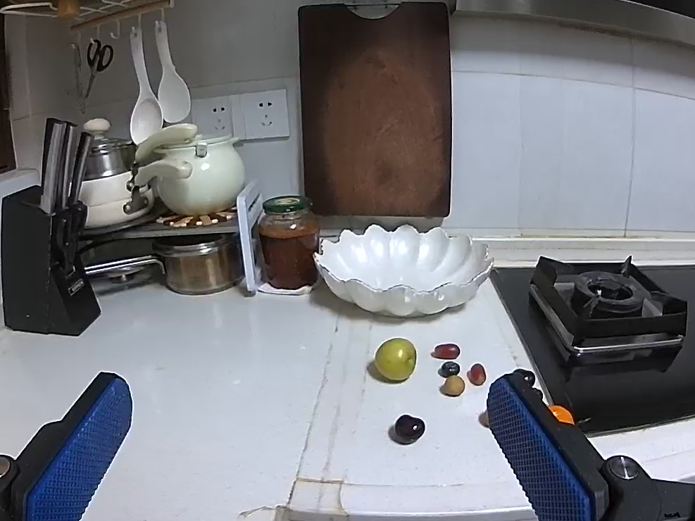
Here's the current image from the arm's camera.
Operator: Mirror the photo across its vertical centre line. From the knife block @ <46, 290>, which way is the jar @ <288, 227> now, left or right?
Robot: left
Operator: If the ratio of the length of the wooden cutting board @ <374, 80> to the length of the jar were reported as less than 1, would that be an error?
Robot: yes
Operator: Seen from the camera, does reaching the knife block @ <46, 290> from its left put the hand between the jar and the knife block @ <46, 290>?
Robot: no
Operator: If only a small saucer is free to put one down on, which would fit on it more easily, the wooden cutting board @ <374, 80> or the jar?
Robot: the jar
